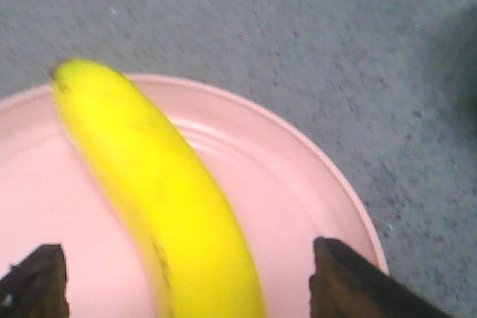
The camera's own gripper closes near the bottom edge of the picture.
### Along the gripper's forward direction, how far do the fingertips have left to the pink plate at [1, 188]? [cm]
11.8 centimetres along the approach axis.

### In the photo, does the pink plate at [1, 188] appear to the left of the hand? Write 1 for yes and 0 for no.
1

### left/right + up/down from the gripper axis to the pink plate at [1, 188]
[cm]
Go 7.8 centimetres left and 2.6 centimetres down.

